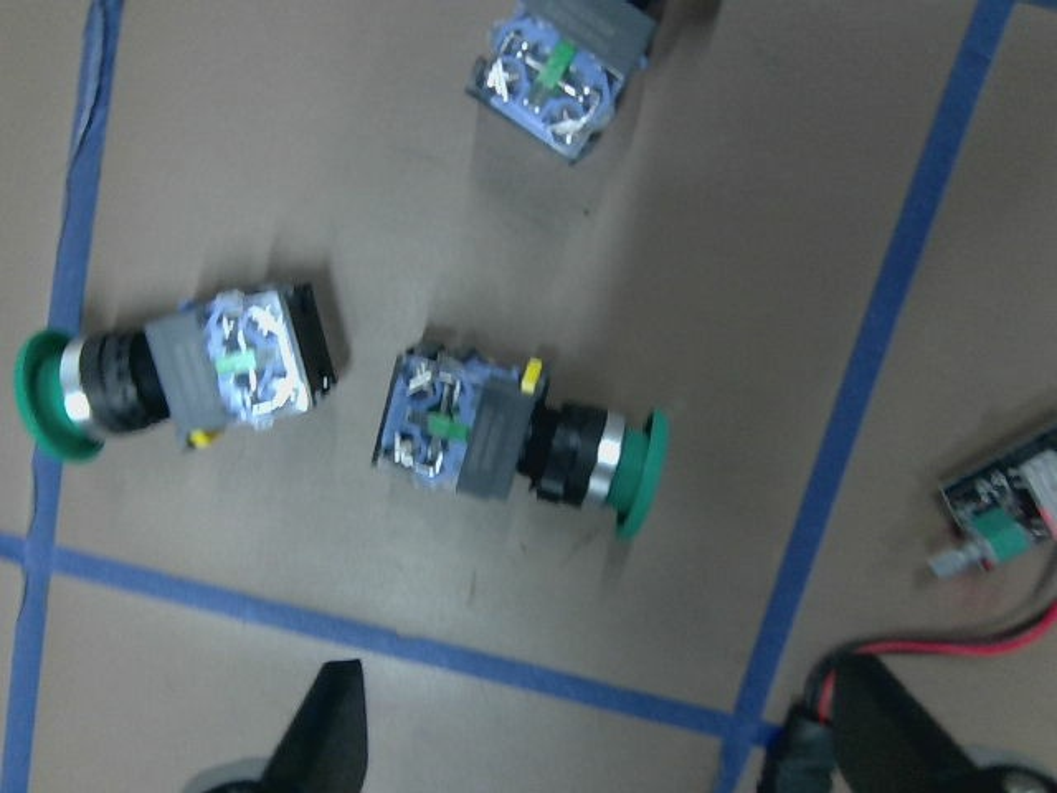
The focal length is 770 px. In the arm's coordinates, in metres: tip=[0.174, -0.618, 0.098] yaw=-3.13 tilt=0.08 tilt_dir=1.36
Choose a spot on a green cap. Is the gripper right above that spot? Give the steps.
Green cap: at (38, 384)
Where the gripper would land: (577, 526)
Gap right in the image: about -0.148 m
Gap up in the image: about 0.055 m
Image right, in the arm's axes = (cos(yaw), sin(yaw)) = (cos(-3.13), sin(-3.13)) = (-1.000, -0.012)
Image up, in the arm's axes = (-sin(yaw), cos(yaw)) = (0.012, -1.000)
Move = gap right * image right + gap up * image up = -0.148 * (-1.000, -0.012) + 0.055 * (0.012, -1.000) = (0.149, -0.053) m
Target = tip + move = (0.174, -0.618) + (0.149, -0.053) = (0.323, -0.671) m
Length of the move = sqrt(0.149^2 + (-0.053)^2) = 0.158 m
Lined up (within 0.02 m)? 0.158 >= 0.02, so no
